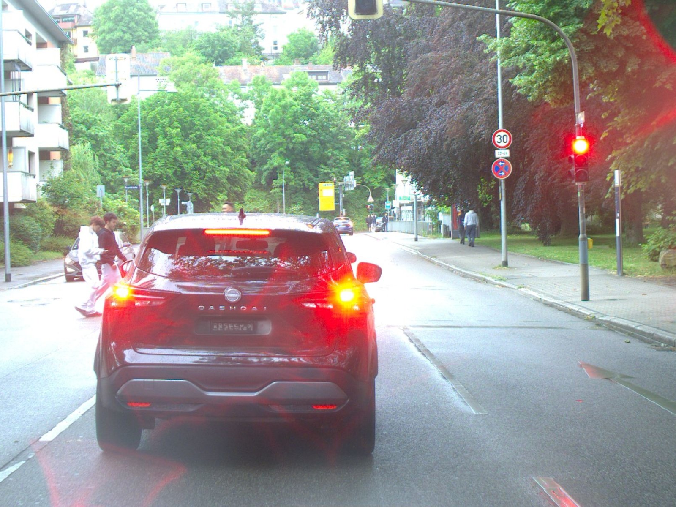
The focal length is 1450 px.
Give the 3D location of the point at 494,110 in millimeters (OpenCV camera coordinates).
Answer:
(5278, -4777, 48956)

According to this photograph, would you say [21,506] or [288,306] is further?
[288,306]

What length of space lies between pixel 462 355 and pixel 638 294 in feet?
42.1

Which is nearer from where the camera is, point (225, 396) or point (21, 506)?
point (21, 506)

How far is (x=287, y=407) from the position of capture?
28.8ft

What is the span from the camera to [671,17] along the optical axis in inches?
1510

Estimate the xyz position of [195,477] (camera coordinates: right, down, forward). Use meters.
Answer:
(-0.87, 1.36, 8.85)

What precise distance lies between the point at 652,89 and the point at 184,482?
33413 mm

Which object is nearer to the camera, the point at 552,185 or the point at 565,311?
the point at 565,311

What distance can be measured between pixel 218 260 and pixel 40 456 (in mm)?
1823

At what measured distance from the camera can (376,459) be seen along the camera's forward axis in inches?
359

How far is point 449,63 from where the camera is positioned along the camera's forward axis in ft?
205

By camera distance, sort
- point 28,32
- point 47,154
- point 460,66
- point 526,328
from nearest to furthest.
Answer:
point 526,328, point 460,66, point 28,32, point 47,154

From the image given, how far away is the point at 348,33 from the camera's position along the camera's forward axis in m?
67.7

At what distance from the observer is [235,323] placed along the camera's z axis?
8.81 meters

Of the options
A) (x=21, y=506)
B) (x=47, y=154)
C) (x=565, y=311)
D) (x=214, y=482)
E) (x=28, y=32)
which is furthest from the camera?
(x=47, y=154)

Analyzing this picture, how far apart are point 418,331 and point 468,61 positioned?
33.3 m

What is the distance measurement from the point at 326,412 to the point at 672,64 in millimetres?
30013

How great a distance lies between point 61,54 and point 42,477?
213 ft

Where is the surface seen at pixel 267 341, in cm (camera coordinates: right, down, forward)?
(-43, 54, 883)

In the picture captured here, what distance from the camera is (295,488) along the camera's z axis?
8605mm

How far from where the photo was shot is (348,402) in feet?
28.9

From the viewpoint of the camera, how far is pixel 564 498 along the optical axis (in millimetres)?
8278
